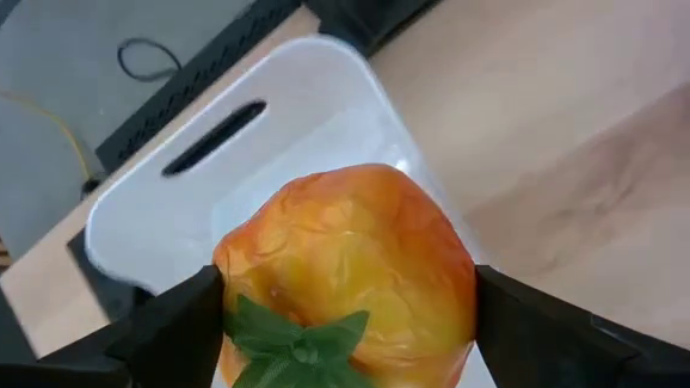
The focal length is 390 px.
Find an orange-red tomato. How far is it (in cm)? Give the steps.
Pixel: (346, 248)
Opposite edges: (263, 207), (471, 342)
Size in pixels = sqrt((471 - 263)**2 + (342 - 207)**2) = 248 px
Physical size ~ 6.3 cm
Depth = focal length * physical size / size in pixels = 390 * 6.3 / 248 = 9.9 cm
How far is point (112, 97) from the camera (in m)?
1.275
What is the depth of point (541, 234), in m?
0.185
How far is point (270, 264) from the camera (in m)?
0.095
